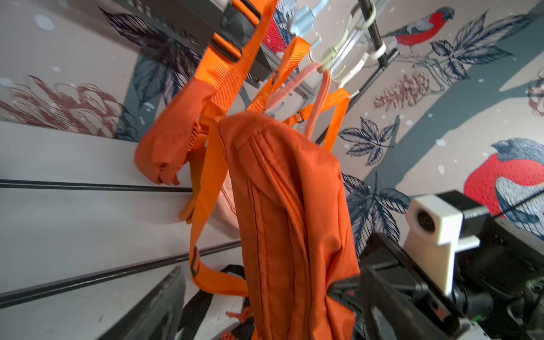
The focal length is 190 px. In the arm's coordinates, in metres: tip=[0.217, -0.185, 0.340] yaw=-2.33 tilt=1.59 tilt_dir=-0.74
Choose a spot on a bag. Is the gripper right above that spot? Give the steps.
Bag: pixel (288, 220)
Going straight down, the gripper lands: below the picture
Error right in the picture ≈ 0.031 m
Error up in the picture ≈ 0.073 m
Picture right, in the arm's axes = (cos(yaw), sin(yaw)) = (cos(-2.33), sin(-2.33)) = (-0.688, -0.725)
Picture up, in the arm's axes = (-sin(yaw), cos(yaw)) = (0.725, -0.688)
Move = error right · picture right + error up · picture up = 0.031 · (-0.688, -0.725) + 0.073 · (0.725, -0.688) = (0.032, -0.073) m
Target = tip + move = (0.217, -0.185) + (0.032, -0.073) = (0.249, -0.258) m
Distance to move = √(0.032² + (-0.073)²) = 0.080 m
Lined up (within 0.02 m)? 0.080 ≥ 0.02, so no
